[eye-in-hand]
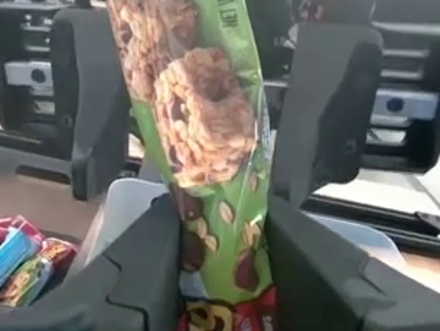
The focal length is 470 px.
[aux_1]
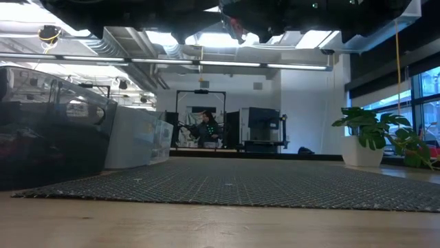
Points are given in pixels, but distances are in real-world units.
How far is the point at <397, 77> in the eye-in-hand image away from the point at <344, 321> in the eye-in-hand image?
5.2 in
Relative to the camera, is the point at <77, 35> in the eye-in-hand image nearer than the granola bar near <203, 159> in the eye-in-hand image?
no
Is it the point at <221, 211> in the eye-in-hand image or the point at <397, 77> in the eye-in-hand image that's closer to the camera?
the point at <221, 211> in the eye-in-hand image
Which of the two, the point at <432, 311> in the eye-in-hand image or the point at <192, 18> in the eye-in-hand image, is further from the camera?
the point at <192, 18> in the eye-in-hand image
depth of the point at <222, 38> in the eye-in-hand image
3.4 in
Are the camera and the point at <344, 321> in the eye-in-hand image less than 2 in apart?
no
